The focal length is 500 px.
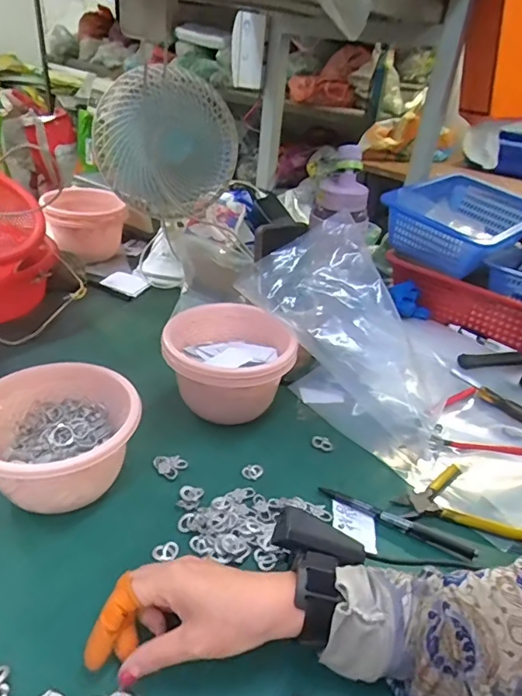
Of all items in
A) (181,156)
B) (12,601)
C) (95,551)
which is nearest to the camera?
(12,601)

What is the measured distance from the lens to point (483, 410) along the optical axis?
2.127 feet

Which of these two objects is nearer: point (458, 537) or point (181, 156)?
point (458, 537)

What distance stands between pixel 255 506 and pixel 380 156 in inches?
79.07

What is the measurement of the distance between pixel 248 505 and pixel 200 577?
14.8 centimetres

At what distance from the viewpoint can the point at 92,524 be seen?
0.46m

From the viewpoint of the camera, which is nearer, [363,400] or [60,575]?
[60,575]

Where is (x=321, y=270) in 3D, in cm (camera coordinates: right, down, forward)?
(7.2, -9.1, 59.0)

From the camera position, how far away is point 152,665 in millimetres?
328

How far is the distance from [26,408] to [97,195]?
24.91 inches

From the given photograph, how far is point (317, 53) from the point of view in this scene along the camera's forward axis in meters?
2.13

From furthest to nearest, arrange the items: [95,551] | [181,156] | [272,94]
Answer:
[272,94], [181,156], [95,551]

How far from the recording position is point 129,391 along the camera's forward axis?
489mm

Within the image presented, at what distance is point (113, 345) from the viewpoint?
2.336ft

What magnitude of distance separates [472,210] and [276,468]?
69.3 centimetres

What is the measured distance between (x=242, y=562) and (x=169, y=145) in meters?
0.59

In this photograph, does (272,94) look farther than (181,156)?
Yes

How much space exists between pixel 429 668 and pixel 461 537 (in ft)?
0.54

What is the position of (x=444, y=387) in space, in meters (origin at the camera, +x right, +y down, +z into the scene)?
(0.244, 0.052, 0.663)

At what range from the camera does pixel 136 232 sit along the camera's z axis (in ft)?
3.28

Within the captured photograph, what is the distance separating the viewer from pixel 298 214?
1.03 m

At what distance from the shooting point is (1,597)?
1.274 ft

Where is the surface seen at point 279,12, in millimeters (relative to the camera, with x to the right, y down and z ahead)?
(32, -595, 887)
